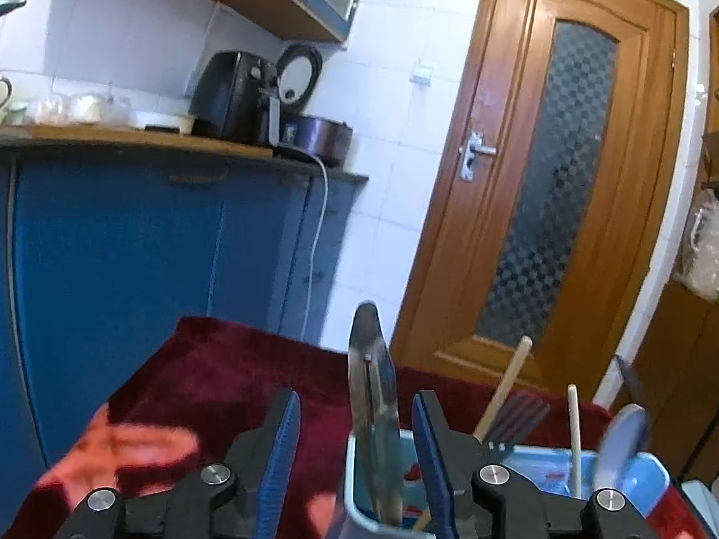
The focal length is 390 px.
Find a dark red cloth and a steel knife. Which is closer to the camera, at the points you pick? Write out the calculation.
Dark red cloth: pixel (216, 371), depth ≈ 35.4 cm
Steel knife: pixel (371, 397), depth ≈ 15.6 cm
Comparison: 15.6 < 35.4
Closer: steel knife
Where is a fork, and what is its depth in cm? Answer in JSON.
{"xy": [520, 416], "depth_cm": 16.5}
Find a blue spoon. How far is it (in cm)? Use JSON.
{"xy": [622, 435], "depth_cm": 16.6}
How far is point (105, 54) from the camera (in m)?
0.744
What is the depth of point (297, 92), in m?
1.347
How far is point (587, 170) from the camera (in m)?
1.169
